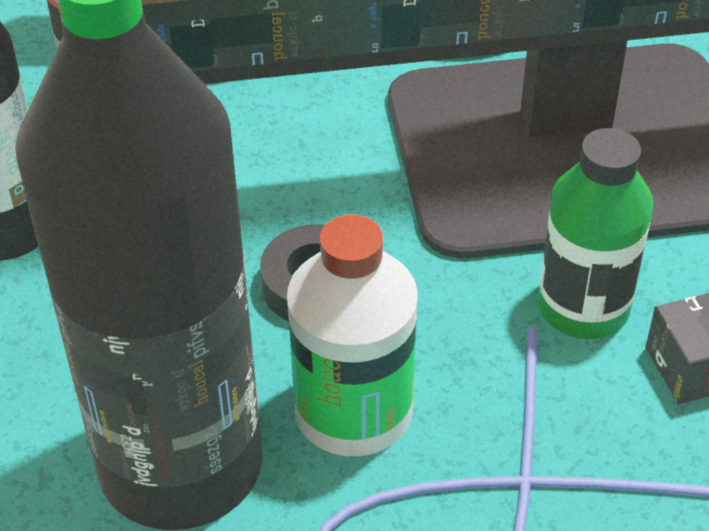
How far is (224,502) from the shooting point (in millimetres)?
718

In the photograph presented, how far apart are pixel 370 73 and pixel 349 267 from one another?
325 millimetres

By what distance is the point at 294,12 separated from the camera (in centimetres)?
78.9

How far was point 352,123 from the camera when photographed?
36.49 inches

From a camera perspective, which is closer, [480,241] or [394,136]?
[480,241]

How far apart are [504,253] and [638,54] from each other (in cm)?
20.4

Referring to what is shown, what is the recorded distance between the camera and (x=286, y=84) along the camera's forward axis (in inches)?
37.54

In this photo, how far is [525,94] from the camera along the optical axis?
898 millimetres

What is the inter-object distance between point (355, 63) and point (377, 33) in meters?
0.024

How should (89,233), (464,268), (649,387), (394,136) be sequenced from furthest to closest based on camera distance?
(394,136)
(464,268)
(649,387)
(89,233)

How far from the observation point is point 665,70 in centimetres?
94.5

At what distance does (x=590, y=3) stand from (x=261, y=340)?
27.2 cm

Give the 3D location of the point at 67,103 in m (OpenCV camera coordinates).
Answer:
(-0.109, -0.062, 0.538)

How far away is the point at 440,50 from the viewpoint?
0.826m

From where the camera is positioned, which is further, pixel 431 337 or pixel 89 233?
pixel 431 337

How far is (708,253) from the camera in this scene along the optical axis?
2.778ft

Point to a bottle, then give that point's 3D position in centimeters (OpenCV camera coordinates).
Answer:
[144, 266], at (-8.5, 0.1, 57.3)

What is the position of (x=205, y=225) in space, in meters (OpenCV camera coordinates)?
(-0.061, -0.016, 0.575)
